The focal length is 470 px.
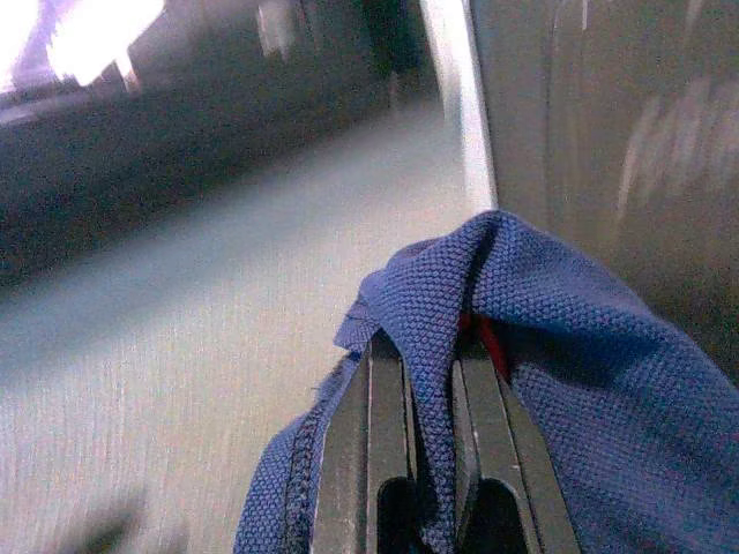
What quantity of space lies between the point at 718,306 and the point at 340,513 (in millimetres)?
276

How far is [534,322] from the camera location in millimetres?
88

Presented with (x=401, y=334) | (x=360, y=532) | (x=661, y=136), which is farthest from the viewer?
(x=661, y=136)

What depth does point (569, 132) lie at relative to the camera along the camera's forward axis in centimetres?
27.2

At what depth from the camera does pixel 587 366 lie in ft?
0.317

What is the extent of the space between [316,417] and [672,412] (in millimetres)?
69

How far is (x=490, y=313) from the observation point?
8.8 cm

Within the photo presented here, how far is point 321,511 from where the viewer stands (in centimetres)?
6.1

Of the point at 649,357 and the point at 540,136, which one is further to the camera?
the point at 540,136

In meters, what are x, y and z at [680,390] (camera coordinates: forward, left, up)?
(0.089, -0.059, -0.023)

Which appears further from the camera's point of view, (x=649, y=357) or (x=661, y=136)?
(x=661, y=136)

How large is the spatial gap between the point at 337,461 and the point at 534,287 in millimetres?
50

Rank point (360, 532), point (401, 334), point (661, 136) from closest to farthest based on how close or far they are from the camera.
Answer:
point (360, 532)
point (401, 334)
point (661, 136)

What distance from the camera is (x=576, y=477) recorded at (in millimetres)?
90

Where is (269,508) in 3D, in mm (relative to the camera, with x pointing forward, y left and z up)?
(79, 17, -40)

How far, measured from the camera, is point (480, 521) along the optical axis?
6.9 cm

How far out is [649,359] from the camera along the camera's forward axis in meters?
0.091

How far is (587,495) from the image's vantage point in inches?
3.48

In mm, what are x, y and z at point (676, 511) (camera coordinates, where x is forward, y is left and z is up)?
(91, -59, -47)

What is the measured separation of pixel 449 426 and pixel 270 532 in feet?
0.111

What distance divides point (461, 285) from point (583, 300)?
25 millimetres

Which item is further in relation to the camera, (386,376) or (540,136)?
(540,136)
